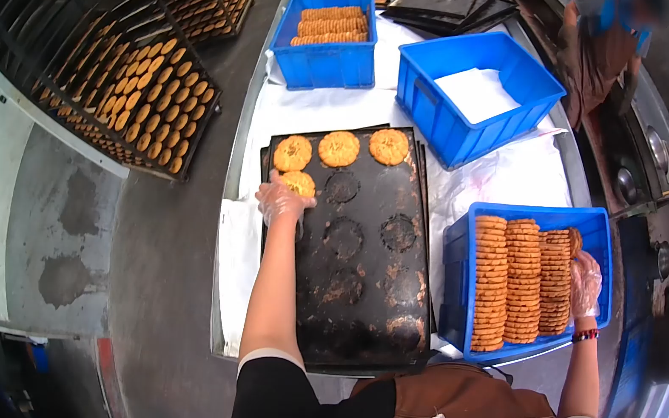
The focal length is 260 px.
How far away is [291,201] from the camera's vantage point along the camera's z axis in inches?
21.73

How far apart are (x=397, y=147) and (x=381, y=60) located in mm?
491

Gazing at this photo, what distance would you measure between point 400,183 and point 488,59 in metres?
0.670

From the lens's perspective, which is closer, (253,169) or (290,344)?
(290,344)

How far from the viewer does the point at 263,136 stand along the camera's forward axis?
81.6 centimetres

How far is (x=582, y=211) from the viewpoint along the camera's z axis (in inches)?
18.74

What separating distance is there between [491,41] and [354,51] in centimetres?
54.0

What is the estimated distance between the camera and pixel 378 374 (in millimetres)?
565

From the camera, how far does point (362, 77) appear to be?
844mm

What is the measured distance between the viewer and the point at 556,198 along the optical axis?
684 millimetres

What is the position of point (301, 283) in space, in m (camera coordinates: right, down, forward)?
(-0.080, 0.180, 0.608)

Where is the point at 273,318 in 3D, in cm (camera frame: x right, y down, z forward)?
(-9.9, 17.7, 38.8)

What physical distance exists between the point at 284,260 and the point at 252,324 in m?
0.133

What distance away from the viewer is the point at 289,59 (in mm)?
751

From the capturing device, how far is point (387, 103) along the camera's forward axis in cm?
86.7

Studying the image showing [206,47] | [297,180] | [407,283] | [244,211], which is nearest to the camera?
[407,283]

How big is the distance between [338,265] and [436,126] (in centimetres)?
45.6

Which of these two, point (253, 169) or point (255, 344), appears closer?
point (255, 344)

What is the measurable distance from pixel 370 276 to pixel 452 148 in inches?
15.98

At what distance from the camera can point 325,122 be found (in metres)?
0.836

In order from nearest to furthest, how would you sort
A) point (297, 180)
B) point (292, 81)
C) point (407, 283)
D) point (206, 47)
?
point (407, 283), point (297, 180), point (292, 81), point (206, 47)

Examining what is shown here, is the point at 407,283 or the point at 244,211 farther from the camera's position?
the point at 244,211

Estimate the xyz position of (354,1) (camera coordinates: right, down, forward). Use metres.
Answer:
(0.078, -0.940, 0.912)
